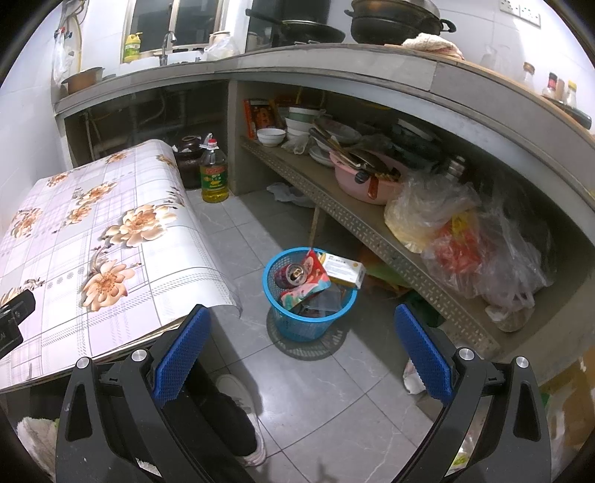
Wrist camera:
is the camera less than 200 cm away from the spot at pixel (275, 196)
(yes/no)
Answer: yes
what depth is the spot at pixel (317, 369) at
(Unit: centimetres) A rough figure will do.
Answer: About 60 cm.
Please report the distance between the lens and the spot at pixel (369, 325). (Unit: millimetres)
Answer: 730 mm or so.
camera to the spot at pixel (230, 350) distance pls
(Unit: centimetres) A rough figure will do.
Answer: Depth: 60 cm.
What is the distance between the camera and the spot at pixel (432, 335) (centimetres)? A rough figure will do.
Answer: 8 cm or so.
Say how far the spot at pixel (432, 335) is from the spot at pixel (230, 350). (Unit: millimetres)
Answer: ~651 mm
